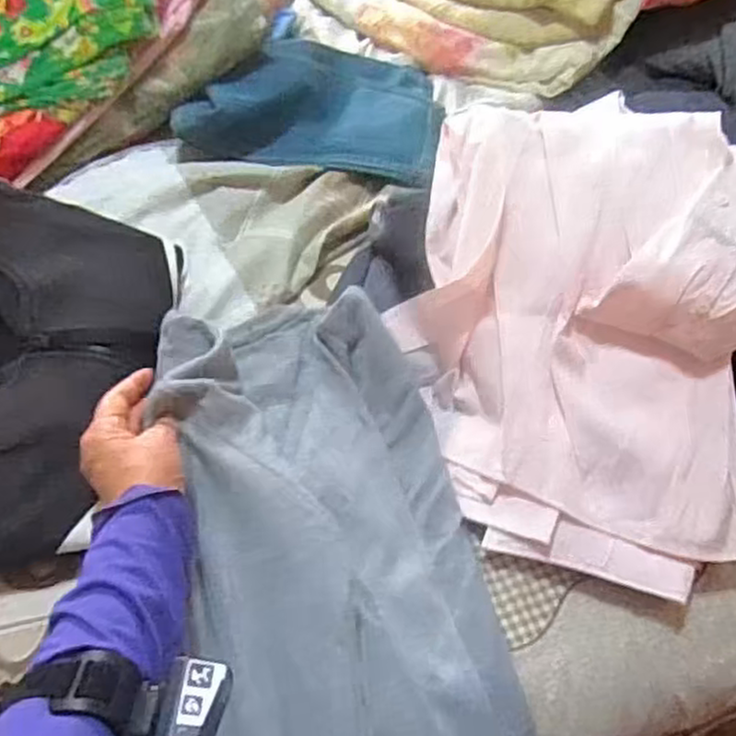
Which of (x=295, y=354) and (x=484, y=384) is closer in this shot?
(x=484, y=384)

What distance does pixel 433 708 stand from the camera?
494 mm

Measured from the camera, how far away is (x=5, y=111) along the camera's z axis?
0.803 metres

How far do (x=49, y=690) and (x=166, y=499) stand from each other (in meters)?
0.142

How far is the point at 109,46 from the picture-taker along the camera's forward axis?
2.665 ft

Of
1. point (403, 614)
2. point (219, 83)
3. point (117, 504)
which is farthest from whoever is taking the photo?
point (219, 83)

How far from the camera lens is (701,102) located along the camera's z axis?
83.6 centimetres

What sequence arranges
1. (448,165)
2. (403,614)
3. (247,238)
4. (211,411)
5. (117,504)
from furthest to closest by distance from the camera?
(247,238) → (448,165) → (211,411) → (403,614) → (117,504)

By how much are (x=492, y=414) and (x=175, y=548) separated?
0.280m

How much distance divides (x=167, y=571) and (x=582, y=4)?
807 mm

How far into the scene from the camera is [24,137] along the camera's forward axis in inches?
31.63

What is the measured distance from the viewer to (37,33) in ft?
2.657

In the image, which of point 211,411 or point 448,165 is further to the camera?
point 448,165

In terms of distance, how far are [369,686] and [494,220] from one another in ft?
1.248

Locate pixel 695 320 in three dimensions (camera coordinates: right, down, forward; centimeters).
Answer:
(25.8, -3.8, 54.1)

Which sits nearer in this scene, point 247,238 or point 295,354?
point 295,354

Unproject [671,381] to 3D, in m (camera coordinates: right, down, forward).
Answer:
(0.244, 0.011, 0.555)

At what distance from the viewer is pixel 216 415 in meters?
0.591

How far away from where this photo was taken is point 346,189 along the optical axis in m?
0.821

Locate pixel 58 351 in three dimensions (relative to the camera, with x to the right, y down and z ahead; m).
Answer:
(-0.263, -0.014, 0.634)

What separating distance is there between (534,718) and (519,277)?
0.342m

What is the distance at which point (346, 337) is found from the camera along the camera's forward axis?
65.8 centimetres

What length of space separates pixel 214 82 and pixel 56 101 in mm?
171
